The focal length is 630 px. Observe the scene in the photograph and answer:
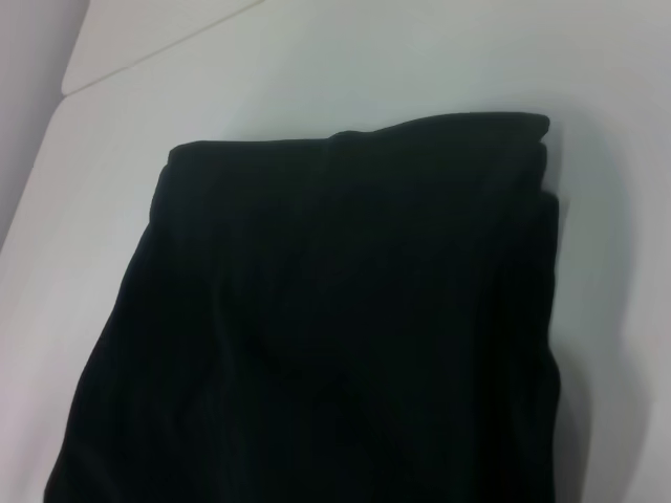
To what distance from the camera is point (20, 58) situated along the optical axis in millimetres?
732

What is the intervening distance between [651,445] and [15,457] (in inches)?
17.86

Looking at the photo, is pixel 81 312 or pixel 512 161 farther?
pixel 81 312

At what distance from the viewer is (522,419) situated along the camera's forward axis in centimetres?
21.3

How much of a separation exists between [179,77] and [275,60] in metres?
0.126

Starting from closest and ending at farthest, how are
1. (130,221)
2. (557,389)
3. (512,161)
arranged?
(557,389)
(512,161)
(130,221)

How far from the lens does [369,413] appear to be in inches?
9.83

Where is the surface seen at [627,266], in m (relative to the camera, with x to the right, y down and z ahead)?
(0.095, 0.004, 0.212)

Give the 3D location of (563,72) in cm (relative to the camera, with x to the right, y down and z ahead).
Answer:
(8.9, -7.2, 25.6)

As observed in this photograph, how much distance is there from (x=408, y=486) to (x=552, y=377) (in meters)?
0.064

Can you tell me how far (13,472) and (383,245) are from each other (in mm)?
367

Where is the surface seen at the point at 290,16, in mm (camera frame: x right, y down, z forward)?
(-33, -155, 418)

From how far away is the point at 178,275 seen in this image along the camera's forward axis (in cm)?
37.3

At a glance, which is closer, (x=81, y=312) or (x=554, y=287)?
(x=554, y=287)

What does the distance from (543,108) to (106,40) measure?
54.2cm

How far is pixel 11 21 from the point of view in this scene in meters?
0.721

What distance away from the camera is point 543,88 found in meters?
0.260

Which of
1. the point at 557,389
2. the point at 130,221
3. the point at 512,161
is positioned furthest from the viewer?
the point at 130,221

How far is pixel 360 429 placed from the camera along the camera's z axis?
250 mm

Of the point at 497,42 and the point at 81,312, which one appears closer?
the point at 497,42

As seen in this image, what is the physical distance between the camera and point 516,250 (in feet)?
0.768

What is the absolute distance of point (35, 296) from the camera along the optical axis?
56.0 cm

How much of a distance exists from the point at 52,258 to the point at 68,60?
1.054 ft
